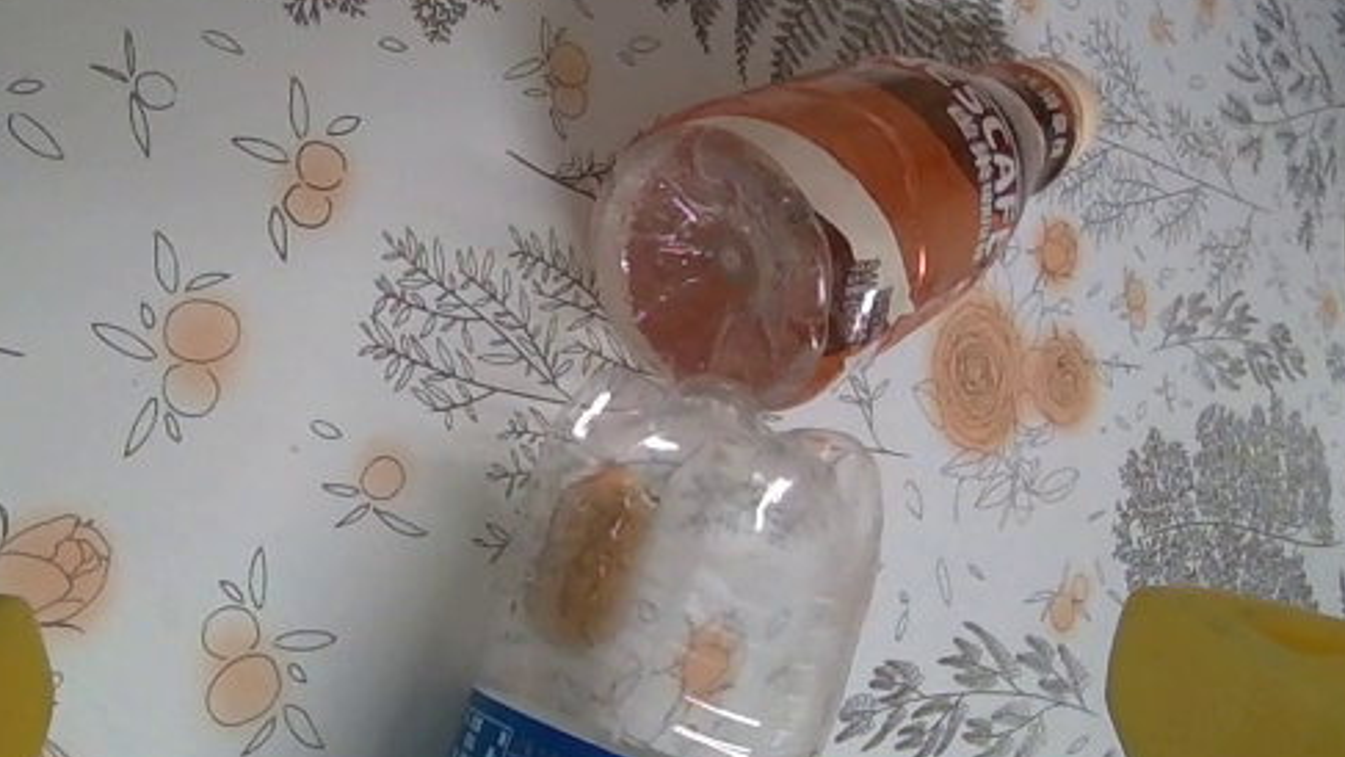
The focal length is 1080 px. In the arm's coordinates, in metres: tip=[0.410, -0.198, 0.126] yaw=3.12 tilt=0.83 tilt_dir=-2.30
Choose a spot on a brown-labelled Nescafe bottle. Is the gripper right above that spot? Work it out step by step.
Brown-labelled Nescafe bottle: at (785, 225)
Where the gripper would land: (208, 534)
Offset right in the picture ≈ 0.074 m
Offset up in the picture ≈ 0.050 m
Picture right, in the arm's axes = (cos(yaw), sin(yaw)) = (cos(3.12), sin(3.12)) = (-1.000, 0.022)
Picture up, in the arm's axes = (-sin(yaw), cos(yaw)) = (-0.022, -1.000)
Move = offset right × picture right + offset up × picture up = 0.074 × (-1.000, 0.022) + 0.050 × (-0.022, -1.000) = (-0.075, -0.048) m
Target = tip + move = (0.410, -0.198) + (-0.075, -0.048) = (0.335, -0.246) m
Distance to move = √((-0.075)² + (-0.048)²) = 0.089 m
Lined up (within 0.02 m)? 0.089 ≥ 0.02, so no
